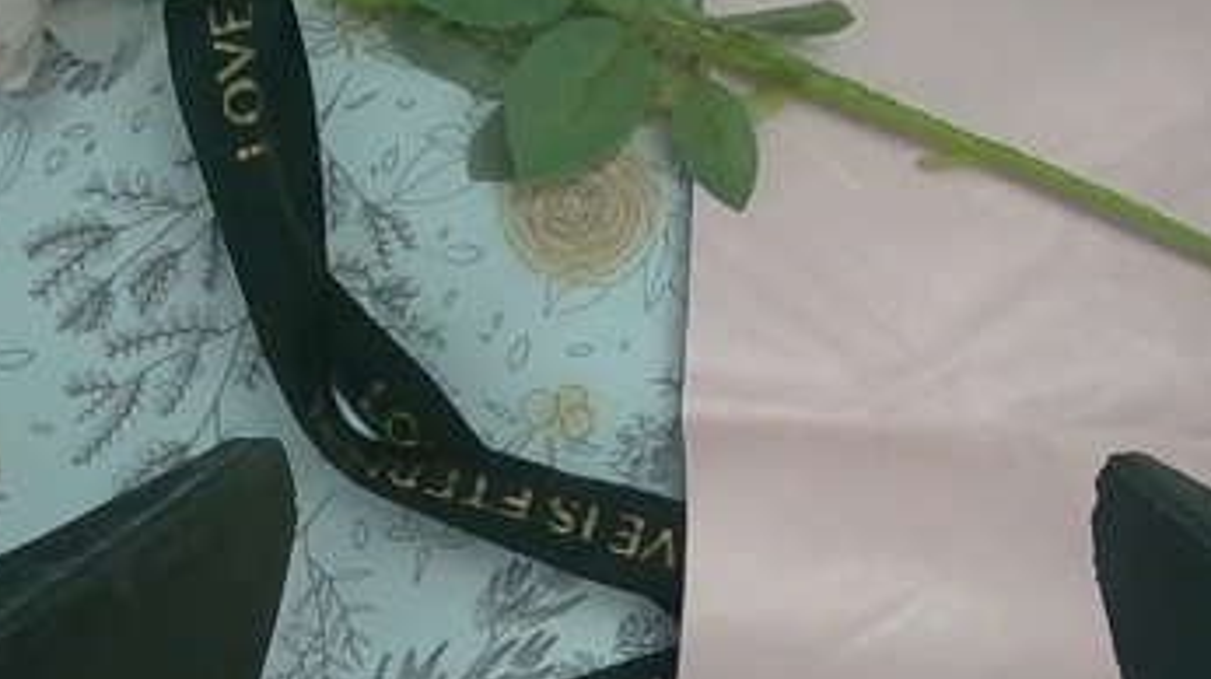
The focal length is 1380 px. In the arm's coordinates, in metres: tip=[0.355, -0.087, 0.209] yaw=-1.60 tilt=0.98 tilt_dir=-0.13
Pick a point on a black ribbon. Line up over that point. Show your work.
Black ribbon: pixel (365, 404)
Spot straight below the gripper: (579, 460)
Error right in the picture ≈ -0.050 m
Error up in the picture ≈ 0.013 m
Picture right, in the arm's axes = (cos(yaw), sin(yaw)) = (cos(-1.60), sin(-1.60)) = (-0.029, -1.000)
Picture up, in the arm's axes = (-sin(yaw), cos(yaw)) = (1.000, -0.029)
Move = error right · picture right + error up · picture up = -0.050 · (-0.029, -1.000) + 0.013 · (1.000, -0.029) = (0.014, 0.050) m
Target = tip + move = (0.355, -0.087) + (0.014, 0.050) = (0.369, -0.037) m
Distance to move = √(0.014² + 0.050²) = 0.052 m
Lined up before the move (within 0.02 m)? 0.052 ≥ 0.02, so no
